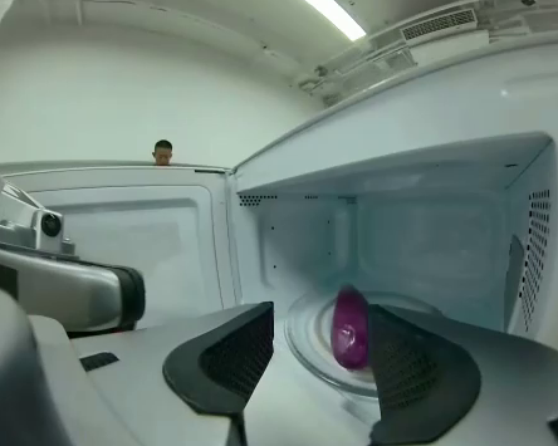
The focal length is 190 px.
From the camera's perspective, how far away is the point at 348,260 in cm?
39.4

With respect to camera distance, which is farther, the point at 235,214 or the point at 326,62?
the point at 326,62

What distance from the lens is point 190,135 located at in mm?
2017

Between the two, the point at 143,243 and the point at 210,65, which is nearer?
the point at 143,243

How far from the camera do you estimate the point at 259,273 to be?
0.948 ft

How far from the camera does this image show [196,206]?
24.6cm

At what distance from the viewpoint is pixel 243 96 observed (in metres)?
2.285

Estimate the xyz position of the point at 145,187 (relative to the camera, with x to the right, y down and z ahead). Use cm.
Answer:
(-16.3, -4.0, 21.2)

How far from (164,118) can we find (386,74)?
3.194 meters

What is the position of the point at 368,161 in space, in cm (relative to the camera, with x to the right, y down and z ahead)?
(4.3, -3.0, 8.1)

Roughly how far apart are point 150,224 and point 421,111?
0.912 ft

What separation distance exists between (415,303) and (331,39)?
3166 mm

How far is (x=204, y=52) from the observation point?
190.1 centimetres

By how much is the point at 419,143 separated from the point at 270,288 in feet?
0.963

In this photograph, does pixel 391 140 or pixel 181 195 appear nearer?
pixel 391 140

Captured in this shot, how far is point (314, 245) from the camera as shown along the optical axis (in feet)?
1.201

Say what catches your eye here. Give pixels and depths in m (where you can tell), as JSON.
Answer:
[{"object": "purple cup", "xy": [352, 329], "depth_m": 0.148}, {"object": "round glass dish", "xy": [308, 352]}]

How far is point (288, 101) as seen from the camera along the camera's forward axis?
267.5 centimetres
